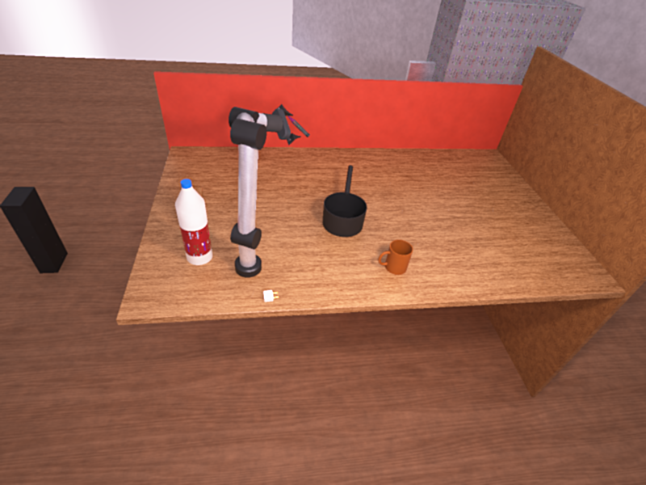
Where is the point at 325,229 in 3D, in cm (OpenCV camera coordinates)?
(1.1, -4.9, 152.8)

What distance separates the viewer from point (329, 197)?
5.079ft

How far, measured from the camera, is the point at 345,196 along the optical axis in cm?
157.3

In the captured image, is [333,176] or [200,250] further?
[333,176]

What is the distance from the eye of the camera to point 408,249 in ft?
4.502

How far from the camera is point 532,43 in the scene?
7.050ft

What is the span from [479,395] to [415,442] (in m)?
0.428

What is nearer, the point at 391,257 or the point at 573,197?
the point at 391,257

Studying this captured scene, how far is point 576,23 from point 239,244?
2215mm

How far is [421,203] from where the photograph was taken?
5.629 feet

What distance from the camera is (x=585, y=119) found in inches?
61.42

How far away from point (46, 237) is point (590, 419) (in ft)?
9.765

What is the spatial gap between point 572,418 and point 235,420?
5.238 ft

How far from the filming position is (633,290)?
54.59 inches

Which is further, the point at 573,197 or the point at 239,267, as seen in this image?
the point at 573,197

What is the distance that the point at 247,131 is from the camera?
1022 millimetres

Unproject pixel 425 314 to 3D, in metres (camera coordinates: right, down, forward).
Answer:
(0.596, 0.421, 2.260)

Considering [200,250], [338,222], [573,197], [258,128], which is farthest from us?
[573,197]

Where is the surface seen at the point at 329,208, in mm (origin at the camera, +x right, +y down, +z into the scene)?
(25, -140, 1583)

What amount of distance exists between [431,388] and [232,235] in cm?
131.4

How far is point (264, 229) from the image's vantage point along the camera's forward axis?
1.503 metres

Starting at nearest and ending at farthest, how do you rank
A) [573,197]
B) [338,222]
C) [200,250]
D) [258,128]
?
[258,128] < [200,250] < [338,222] < [573,197]

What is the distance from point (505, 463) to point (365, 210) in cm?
126.6
